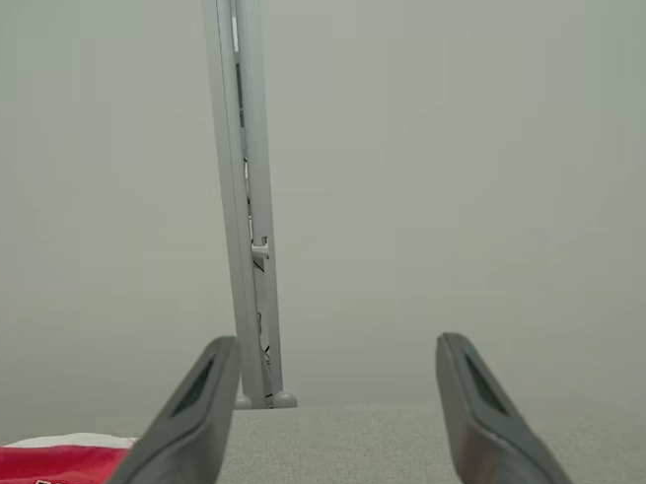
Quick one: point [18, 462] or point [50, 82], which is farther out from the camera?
My answer is point [50, 82].

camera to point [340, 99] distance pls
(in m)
0.712 metres from the camera.

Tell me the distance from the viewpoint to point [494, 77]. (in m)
That's 0.709 metres.

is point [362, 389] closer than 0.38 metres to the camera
nope

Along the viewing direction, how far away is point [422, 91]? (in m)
It's 0.711 metres away.

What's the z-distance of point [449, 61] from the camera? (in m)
I'd say 0.706 metres.

